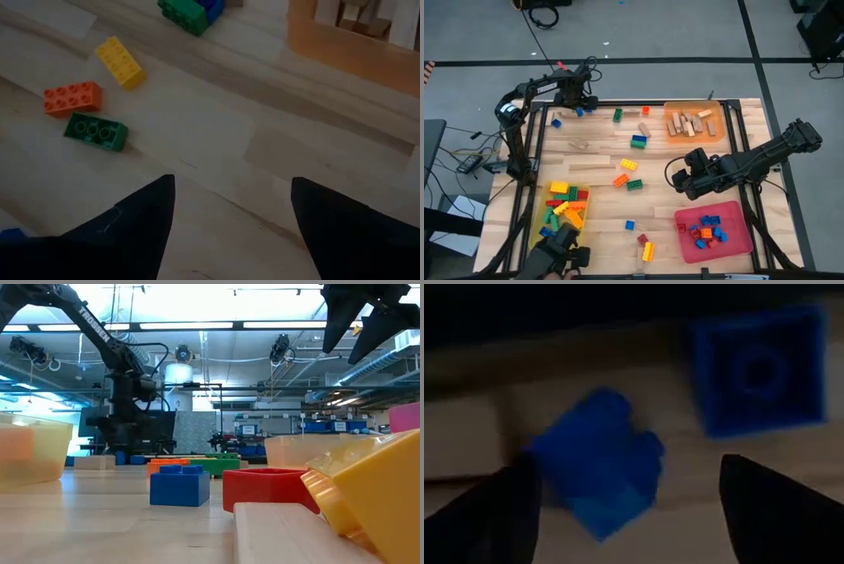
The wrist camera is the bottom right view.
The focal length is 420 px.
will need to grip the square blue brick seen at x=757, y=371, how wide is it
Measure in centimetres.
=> 3.5
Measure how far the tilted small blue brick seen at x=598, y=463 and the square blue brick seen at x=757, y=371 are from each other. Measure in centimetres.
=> 4.9
